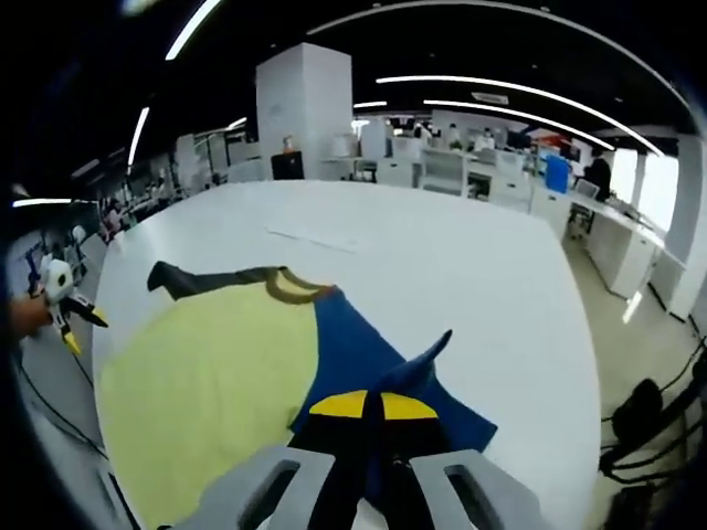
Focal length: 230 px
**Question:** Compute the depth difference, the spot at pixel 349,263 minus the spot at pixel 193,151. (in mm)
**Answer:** Just about -3252 mm.

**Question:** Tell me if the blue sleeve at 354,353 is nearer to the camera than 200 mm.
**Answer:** no

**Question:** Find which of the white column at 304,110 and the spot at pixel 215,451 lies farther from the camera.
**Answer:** The white column at 304,110 is the farther one.

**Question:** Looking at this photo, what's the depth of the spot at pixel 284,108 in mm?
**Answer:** Approximately 2490 mm.

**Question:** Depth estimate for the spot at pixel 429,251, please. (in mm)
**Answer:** 456 mm from the camera.

